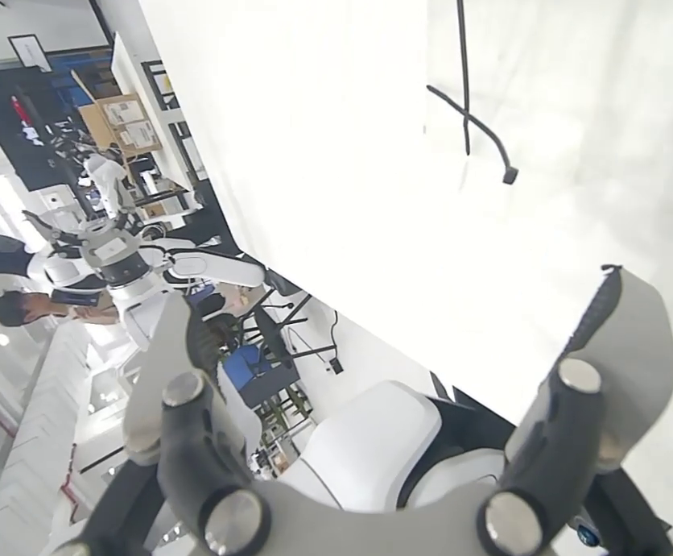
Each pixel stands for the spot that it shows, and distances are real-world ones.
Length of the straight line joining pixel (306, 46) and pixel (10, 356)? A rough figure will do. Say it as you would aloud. Six hundred ninety-five centimetres.
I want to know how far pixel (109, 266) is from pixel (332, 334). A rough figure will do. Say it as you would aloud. Two hundred fifty-seven centimetres.
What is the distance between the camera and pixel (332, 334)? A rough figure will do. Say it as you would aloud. Three hundred twelve centimetres.
